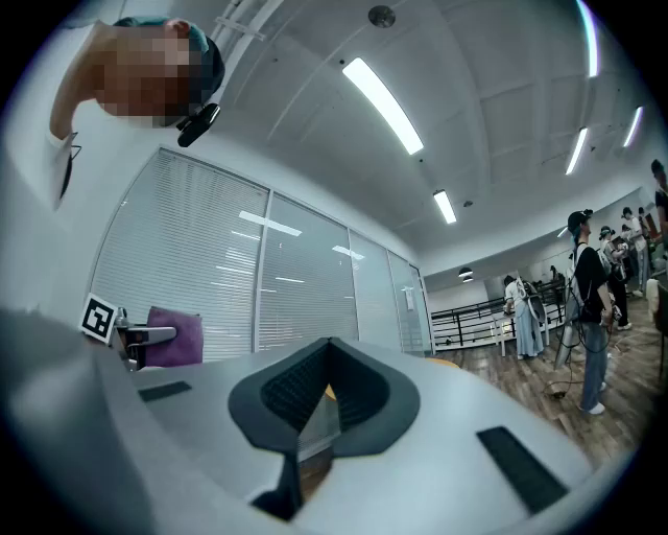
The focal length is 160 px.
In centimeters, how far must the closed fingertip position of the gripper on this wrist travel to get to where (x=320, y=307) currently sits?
139.1

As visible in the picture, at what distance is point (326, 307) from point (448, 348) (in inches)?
154.06

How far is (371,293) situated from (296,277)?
1125 millimetres

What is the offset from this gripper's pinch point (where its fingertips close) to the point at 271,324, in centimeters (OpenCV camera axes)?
(-44.5, 40.9, 98.0)

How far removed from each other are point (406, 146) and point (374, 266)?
1654 millimetres

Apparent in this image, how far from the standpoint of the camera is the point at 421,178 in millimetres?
2842

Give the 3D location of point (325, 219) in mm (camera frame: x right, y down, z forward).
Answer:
(-95, -517, 1893)

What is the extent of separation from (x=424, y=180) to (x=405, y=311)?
275.4 cm

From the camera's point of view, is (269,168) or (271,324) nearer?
(271,324)

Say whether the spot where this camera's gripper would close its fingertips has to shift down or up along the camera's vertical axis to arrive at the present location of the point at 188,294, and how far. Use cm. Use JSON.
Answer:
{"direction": "down", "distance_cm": 14.5}

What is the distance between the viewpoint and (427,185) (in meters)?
3.02

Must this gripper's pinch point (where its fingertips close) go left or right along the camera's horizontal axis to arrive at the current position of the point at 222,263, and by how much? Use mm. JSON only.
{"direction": "left", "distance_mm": 762}

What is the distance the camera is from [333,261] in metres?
1.75

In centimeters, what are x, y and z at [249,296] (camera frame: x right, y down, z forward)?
(-59.5, 24.4, 104.6)

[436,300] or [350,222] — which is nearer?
[350,222]

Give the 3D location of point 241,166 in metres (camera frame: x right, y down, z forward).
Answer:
(-0.885, -0.928, 1.272)

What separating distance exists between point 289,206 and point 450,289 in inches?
332.72

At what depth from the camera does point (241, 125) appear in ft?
4.51

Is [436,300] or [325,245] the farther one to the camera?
[436,300]

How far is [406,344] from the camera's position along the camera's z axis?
2.39m

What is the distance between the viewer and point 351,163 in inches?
100.30

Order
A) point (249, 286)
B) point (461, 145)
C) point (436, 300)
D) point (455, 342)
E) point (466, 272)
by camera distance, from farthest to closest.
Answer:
point (436, 300) > point (466, 272) > point (455, 342) > point (461, 145) > point (249, 286)

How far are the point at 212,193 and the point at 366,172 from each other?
262.5 centimetres

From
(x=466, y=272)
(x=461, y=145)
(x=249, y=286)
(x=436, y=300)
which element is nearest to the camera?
(x=249, y=286)

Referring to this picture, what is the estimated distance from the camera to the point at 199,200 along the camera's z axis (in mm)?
946

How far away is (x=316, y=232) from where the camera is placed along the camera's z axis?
5.634 ft

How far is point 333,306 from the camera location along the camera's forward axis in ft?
5.08
